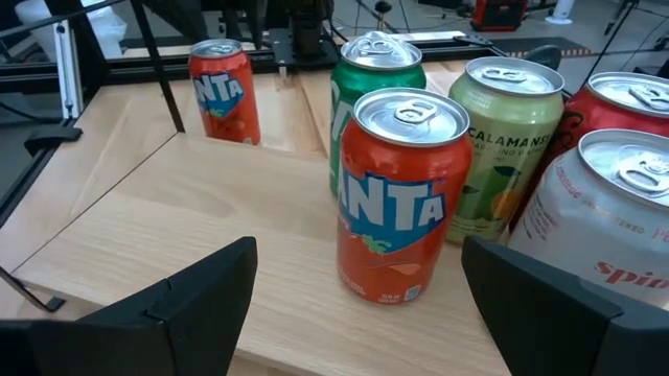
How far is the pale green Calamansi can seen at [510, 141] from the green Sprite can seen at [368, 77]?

9.0 centimeters

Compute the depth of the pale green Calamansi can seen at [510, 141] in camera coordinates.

18.2 centimeters

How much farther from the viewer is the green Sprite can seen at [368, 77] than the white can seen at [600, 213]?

8.2 centimeters

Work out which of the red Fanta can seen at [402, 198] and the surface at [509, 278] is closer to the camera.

the surface at [509, 278]

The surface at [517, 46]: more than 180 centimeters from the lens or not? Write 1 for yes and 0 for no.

1

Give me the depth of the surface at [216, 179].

32.2 centimeters

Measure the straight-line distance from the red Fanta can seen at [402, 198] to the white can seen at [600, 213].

7.5 centimeters

